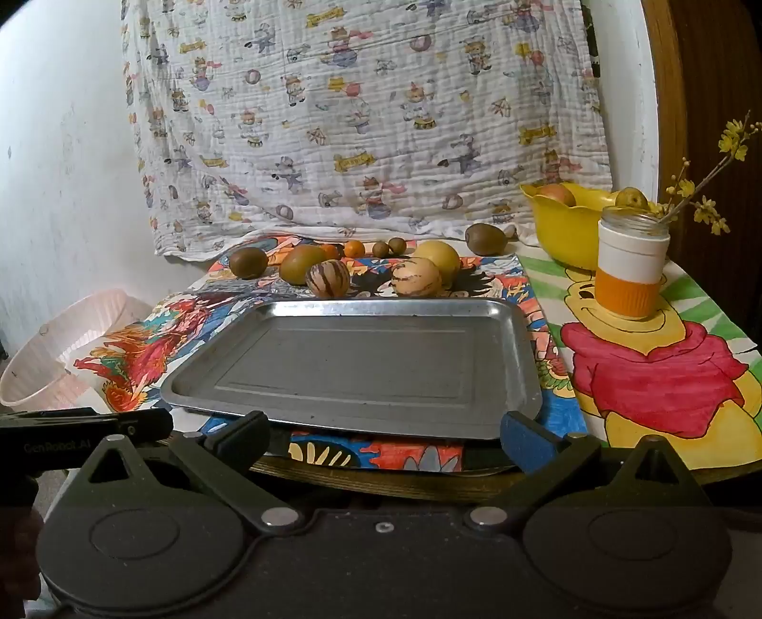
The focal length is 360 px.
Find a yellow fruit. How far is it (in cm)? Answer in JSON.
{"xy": [439, 255], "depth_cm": 41.4}
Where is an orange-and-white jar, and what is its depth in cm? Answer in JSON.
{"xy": [631, 267], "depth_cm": 29.0}
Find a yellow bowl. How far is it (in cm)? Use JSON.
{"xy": [567, 229], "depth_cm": 39.8}
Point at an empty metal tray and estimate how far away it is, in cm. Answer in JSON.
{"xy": [362, 362], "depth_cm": 30.7}
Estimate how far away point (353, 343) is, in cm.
33.8
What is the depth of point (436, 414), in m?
0.24
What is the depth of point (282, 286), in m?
0.50
